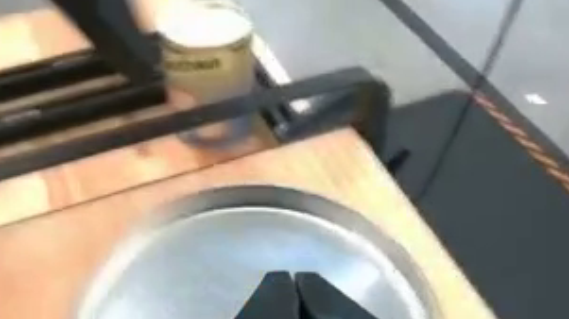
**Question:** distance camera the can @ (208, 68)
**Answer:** About 42 centimeters

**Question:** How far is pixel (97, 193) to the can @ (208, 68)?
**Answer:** About 12 centimeters

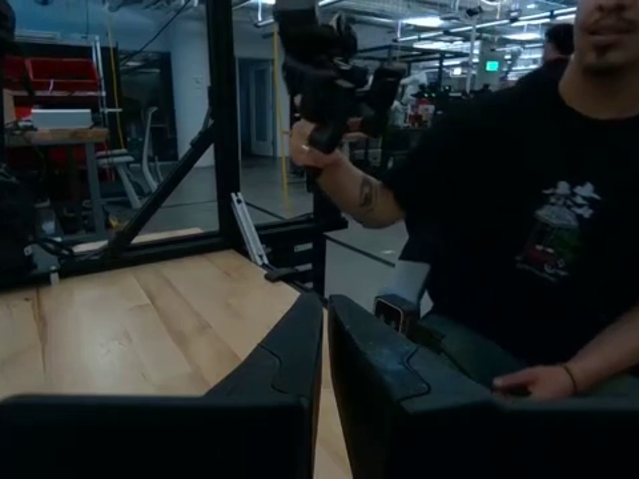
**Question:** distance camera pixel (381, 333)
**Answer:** About 8 centimeters

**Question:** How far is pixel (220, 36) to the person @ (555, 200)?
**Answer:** About 56 centimeters

